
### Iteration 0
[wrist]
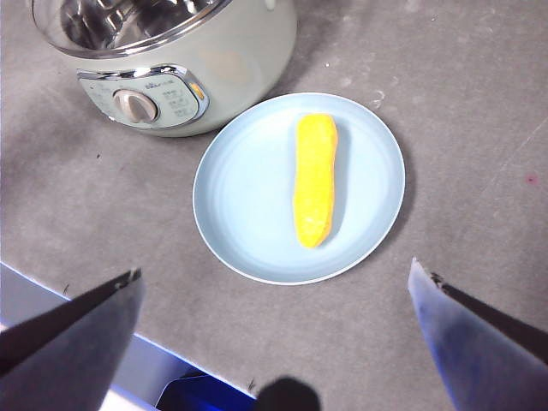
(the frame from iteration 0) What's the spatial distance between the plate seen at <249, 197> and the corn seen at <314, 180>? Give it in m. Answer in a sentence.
Measured point to point, the plate seen at <249, 197> and the corn seen at <314, 180> are 0.077 m apart.

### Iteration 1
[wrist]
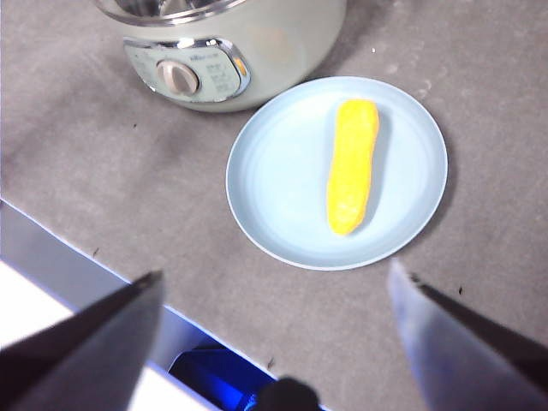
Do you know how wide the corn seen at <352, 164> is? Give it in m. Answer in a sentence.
The real-world width of the corn seen at <352, 164> is close to 0.036 m.
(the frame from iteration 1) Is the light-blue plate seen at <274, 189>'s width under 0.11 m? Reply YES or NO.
NO
